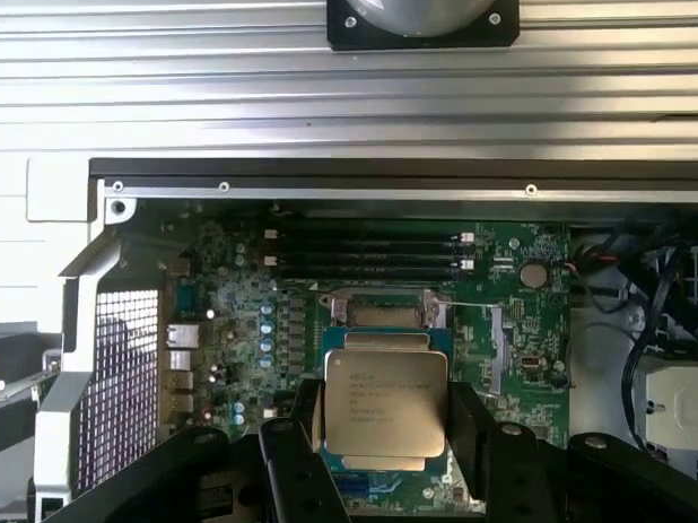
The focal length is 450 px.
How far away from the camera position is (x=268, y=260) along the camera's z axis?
33.5 centimetres

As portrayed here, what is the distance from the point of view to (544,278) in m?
0.341

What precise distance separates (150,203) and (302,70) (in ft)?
0.730

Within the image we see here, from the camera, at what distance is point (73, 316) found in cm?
22.0

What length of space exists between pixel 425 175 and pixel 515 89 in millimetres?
230

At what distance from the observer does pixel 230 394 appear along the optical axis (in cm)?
34.9

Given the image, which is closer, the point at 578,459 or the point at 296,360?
the point at 578,459

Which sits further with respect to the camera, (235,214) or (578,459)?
(235,214)

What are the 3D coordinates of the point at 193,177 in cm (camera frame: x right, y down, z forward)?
(-7.2, -3.8, 20.5)

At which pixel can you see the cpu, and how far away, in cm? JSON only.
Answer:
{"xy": [385, 402], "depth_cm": 13.6}

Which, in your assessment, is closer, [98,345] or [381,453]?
[381,453]

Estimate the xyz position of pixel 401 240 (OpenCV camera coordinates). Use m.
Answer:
(0.041, -0.017, 0.347)

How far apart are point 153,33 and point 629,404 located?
48.0 centimetres

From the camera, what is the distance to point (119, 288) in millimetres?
247

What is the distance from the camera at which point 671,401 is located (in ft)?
0.849

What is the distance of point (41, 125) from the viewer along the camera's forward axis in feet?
1.287

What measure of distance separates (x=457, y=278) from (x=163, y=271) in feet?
0.719

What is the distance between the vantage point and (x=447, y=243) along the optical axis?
1.129ft
